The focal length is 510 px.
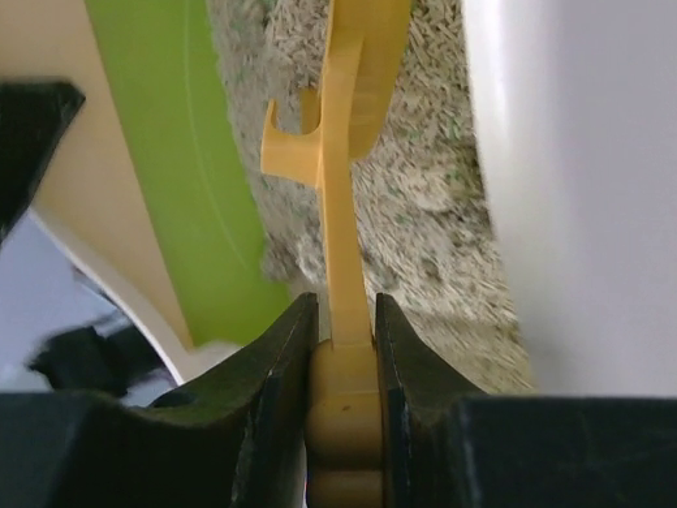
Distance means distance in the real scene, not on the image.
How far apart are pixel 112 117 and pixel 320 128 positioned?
0.17 m

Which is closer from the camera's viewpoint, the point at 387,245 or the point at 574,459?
the point at 574,459

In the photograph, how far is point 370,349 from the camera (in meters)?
0.12

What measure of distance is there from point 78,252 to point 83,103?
0.08 metres

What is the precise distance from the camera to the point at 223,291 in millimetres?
335

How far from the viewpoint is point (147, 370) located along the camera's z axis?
1.804ft

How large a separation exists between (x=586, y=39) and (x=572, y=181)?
3.0 centimetres

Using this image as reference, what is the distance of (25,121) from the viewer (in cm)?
22.3

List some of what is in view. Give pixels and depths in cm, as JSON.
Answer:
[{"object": "yellow scoop", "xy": [359, 86], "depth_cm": 16.9}]

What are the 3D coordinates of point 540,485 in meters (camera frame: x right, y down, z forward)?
(0.012, 0.014, 0.031)

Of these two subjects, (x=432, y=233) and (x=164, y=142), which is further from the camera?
(x=164, y=142)

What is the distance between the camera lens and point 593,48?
10.6cm

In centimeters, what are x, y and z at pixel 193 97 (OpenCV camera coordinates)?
(-9.0, -9.7, 31.8)

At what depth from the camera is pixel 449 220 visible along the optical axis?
246 millimetres

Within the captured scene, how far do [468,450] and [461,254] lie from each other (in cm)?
22.2

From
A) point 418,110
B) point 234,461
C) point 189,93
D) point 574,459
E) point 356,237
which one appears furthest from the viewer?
point 189,93

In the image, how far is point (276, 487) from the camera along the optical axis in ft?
0.30

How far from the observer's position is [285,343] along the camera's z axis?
0.344 feet
